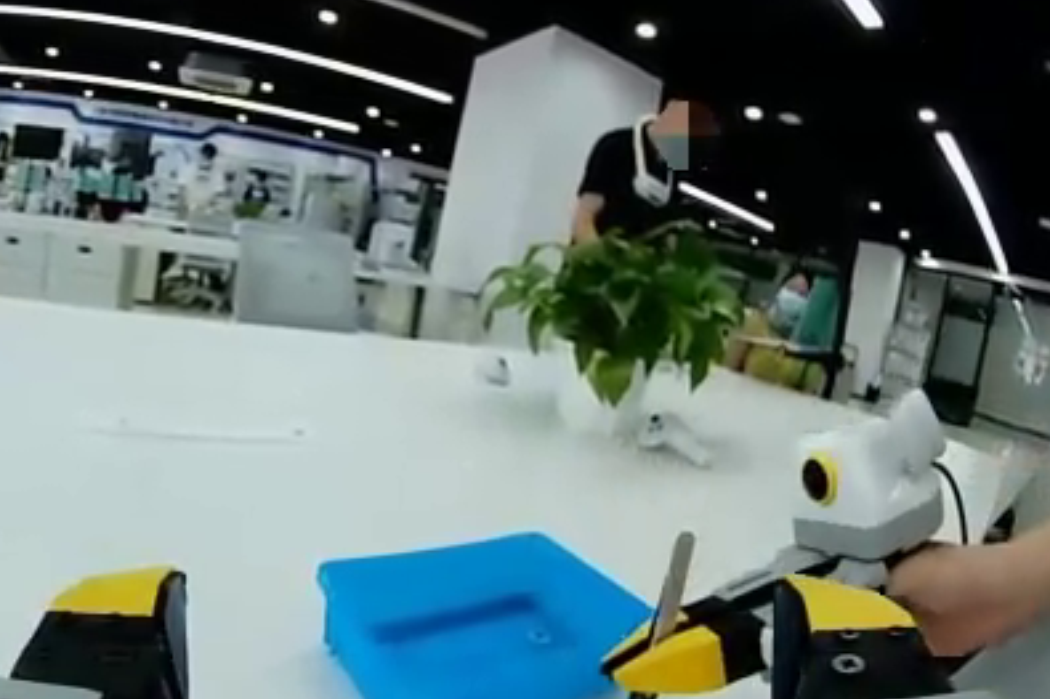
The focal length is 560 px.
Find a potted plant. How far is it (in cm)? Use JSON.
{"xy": [647, 301], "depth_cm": 73.6}
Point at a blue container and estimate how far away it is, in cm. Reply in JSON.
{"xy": [474, 641], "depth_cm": 30.7}
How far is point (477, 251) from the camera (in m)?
3.47
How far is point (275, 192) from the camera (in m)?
4.99
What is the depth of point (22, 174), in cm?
360.9
